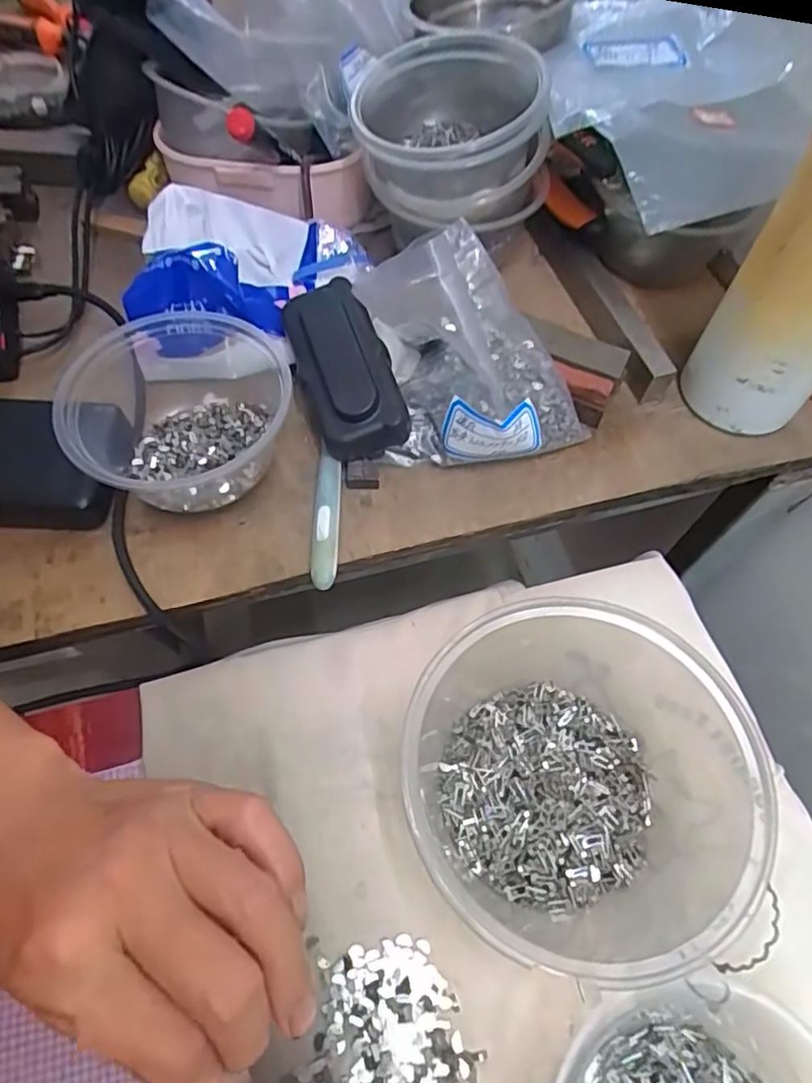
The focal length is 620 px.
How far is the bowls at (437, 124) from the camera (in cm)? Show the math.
Endpoints: (439, 31), (438, 228)
True span ≈ 11.8 cm
Span in pixels = √((439 − 438)² + (228 − 31)²) = 197 px
Distance = focal length × true span ÷ span in pixels = 620 × 11.8 ÷ 197 = 37.1 cm
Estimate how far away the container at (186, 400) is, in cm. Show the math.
Endpoints: (51, 406), (290, 406)
True span ≈ 12.9 cm
Span in pixels = 290 − 51 = 239 px
Distance = focal length × true span ÷ span in pixels = 620 × 12.9 ÷ 239 = 33.5 cm
